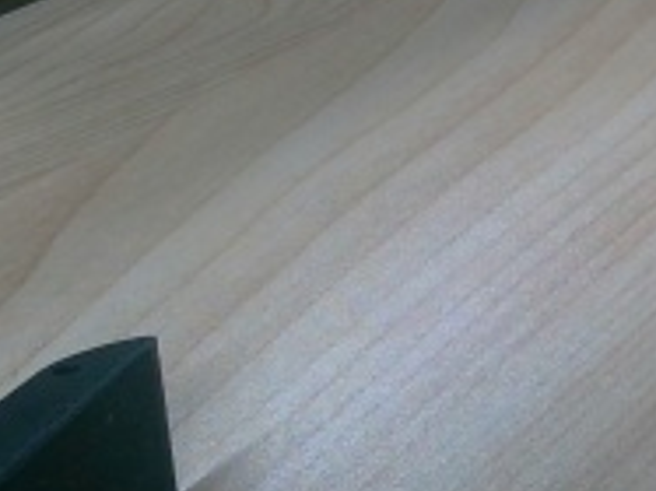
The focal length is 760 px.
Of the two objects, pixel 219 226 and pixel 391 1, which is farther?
pixel 391 1

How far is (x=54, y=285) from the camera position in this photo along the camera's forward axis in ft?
0.410

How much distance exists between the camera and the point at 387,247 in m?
0.122

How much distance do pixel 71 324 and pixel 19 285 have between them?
1.3 centimetres

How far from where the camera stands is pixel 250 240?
12.6 cm

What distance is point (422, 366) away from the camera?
10.6 cm

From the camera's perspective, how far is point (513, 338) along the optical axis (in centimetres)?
10.7

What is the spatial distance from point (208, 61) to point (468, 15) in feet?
0.176

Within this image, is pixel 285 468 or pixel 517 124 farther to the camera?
pixel 517 124

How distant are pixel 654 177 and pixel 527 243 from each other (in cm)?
2.7

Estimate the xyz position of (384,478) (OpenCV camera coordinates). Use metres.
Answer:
(0.007, 0.030, 0.095)

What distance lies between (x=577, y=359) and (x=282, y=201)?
0.183 ft

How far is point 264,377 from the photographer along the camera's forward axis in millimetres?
109

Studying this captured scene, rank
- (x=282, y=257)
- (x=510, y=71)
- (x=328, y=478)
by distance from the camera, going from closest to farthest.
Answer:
(x=328, y=478) → (x=282, y=257) → (x=510, y=71)

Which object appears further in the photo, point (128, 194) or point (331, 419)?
point (128, 194)

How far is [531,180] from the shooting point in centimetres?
12.8

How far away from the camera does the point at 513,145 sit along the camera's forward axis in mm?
134

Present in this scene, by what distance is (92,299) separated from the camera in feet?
0.400

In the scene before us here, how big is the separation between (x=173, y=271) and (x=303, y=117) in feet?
0.131

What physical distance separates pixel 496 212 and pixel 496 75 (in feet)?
0.121

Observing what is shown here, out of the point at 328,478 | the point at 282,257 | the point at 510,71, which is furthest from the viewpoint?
the point at 510,71

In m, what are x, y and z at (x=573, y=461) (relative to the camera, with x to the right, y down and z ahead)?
(0.031, 0.028, 0.093)

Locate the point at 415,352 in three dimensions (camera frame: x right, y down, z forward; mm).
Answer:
(13, 15, 108)
